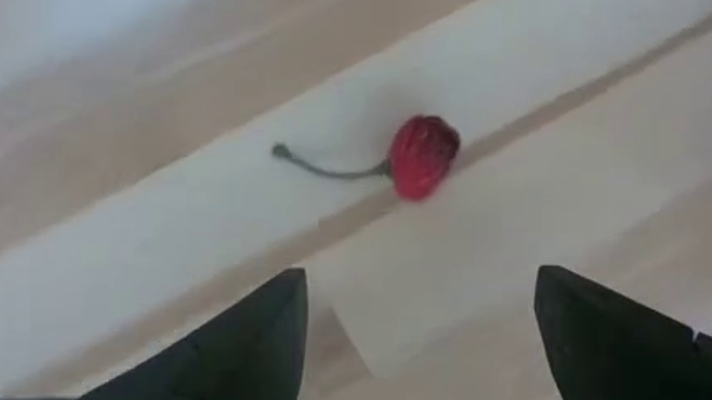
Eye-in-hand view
I want to know how far the small red cherry at pixel (x=419, y=156) is from the camera. [centimeters] -> Approximately 14.6 centimetres
Please tell me if, in the camera image, the end effector must shift up or down to be aimed at the small red cherry at pixel (x=419, y=156). -> Up
